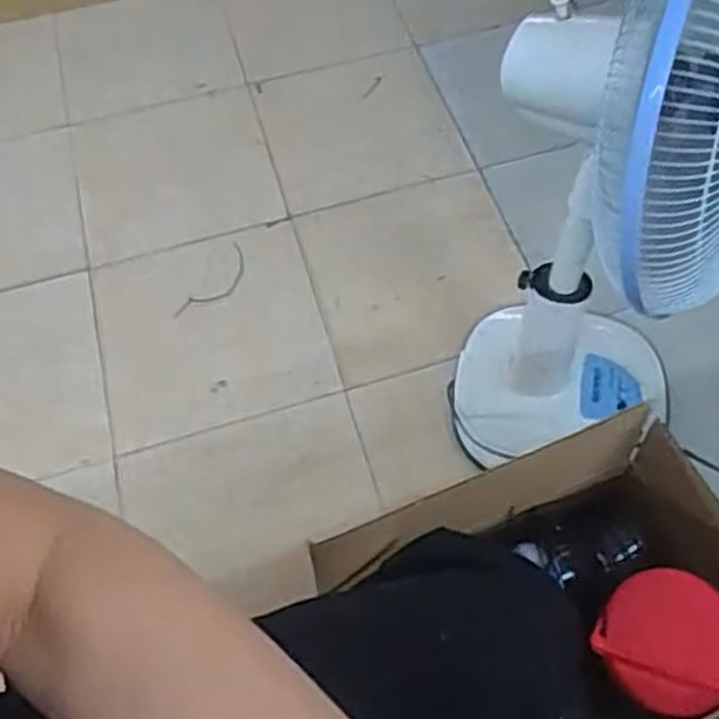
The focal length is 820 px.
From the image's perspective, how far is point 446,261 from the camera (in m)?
1.52

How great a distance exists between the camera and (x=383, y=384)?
144.0 cm

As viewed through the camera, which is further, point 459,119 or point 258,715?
point 459,119

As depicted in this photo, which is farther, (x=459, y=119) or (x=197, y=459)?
(x=459, y=119)

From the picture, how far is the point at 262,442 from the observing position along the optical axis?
140.5 centimetres

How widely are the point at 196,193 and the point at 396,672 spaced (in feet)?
4.32

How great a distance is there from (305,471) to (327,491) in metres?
0.05

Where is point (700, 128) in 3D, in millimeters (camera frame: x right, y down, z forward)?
(254, -172, 595)

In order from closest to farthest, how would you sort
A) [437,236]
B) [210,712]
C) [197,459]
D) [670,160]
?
[210,712] < [670,160] < [197,459] < [437,236]

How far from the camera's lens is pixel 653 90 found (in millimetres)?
590

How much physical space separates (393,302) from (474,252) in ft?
0.60

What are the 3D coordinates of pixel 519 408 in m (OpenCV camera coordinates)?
(0.254, 0.076, 1.314)

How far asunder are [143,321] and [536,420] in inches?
28.67

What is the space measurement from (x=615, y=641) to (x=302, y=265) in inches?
35.10

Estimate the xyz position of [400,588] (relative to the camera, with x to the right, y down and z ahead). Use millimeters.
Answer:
(27, 147, 551)

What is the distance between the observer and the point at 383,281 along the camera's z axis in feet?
4.96

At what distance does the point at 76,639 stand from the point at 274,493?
1.05 meters

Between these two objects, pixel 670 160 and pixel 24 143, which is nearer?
pixel 670 160

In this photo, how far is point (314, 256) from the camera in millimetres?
1552

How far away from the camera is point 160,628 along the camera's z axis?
0.32 m

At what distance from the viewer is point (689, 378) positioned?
1412 millimetres

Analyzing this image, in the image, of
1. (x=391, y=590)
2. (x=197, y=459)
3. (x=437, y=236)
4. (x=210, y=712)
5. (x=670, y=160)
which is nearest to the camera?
(x=210, y=712)

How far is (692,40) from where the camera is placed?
570 millimetres
